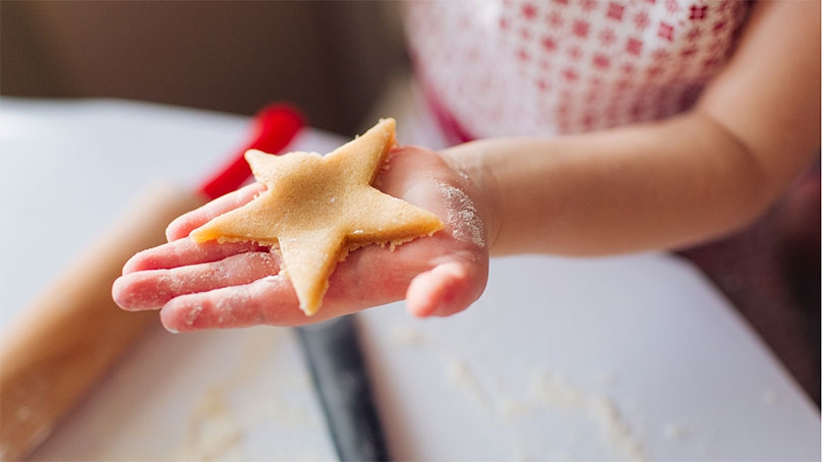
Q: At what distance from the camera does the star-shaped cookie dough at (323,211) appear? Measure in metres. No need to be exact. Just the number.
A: 0.37
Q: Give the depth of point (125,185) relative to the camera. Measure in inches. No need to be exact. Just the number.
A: 22
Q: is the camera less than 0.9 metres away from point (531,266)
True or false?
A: true
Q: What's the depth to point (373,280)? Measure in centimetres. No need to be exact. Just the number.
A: 35
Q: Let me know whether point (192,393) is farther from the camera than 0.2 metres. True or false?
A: true
